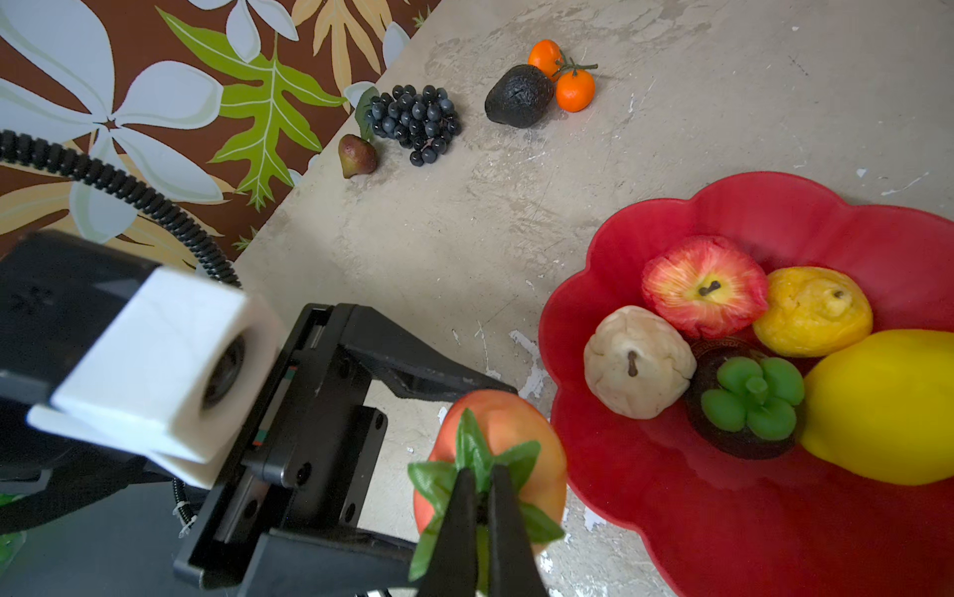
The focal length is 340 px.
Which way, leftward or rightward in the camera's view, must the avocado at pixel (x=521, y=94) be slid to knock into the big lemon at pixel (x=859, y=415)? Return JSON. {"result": "rightward"}
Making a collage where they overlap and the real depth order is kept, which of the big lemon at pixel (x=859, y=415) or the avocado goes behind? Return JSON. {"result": "the avocado"}
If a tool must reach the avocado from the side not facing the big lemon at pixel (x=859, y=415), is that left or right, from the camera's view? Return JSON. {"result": "left"}
